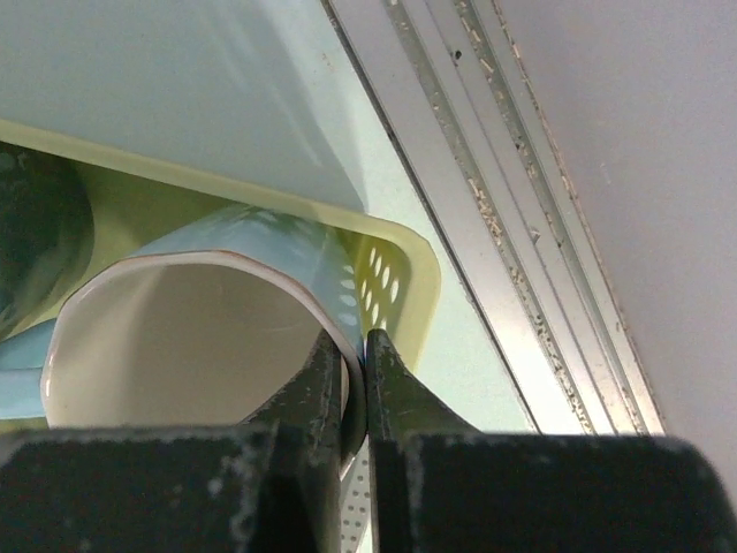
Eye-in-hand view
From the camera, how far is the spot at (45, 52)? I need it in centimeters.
19.9
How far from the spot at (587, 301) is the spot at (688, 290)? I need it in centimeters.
7.7
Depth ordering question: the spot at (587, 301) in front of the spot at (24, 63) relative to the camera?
no
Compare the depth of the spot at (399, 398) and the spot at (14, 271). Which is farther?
spot at (14, 271)
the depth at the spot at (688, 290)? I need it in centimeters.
21.7
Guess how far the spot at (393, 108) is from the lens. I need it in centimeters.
23.3
